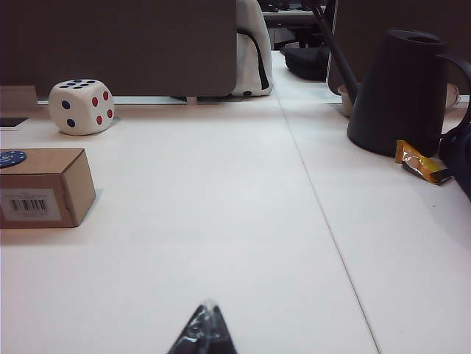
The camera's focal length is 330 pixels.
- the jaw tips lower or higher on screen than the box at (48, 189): lower
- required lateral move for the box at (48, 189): left
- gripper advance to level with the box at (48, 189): 8.7 inches
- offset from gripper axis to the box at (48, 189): 7.6 inches left; 4.4 inches down
